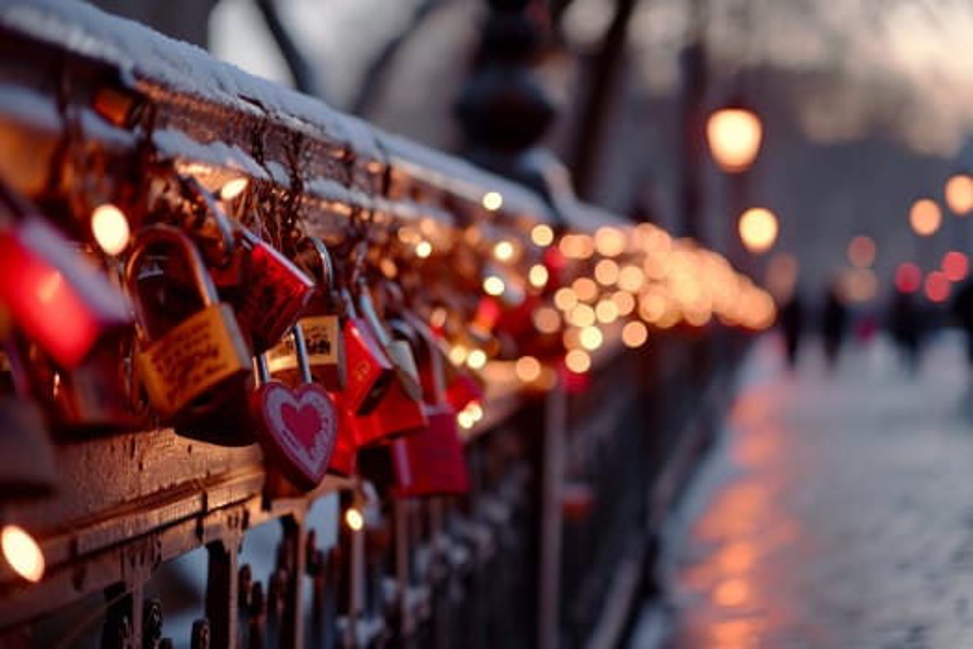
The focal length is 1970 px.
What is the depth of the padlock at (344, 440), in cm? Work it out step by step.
Endpoints: (343, 409), (336, 475)
Real size ≈ 9.4 cm
Apparent size = √((343 − 336)² + (475 − 409)²) = 66 px
Depth = focal length × real size / apparent size = 1970 × 9.4 / 66 = 280.6 cm
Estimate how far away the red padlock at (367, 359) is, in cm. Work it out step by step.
Endpoints: (347, 291), (349, 412)
Real size ≈ 16.1 cm
Apparent size = √((349 − 347)² + (412 − 291)²) = 121 px
Depth = focal length × real size / apparent size = 1970 × 16.1 / 121 = 262.1 cm
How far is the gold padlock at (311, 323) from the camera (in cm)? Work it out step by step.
Endpoints: (317, 237), (327, 391)
Real size ≈ 19.7 cm
Apparent size = √((327 − 317)² + (391 − 237)²) = 154 px
Depth = focal length × real size / apparent size = 1970 × 19.7 / 154 = 252.0 cm
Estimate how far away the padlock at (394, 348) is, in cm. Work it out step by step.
Endpoints: (359, 283), (422, 396)
Real size ≈ 18.7 cm
Apparent size = √((422 − 359)² + (396 − 283)²) = 129 px
Depth = focal length × real size / apparent size = 1970 × 18.7 / 129 = 285.6 cm
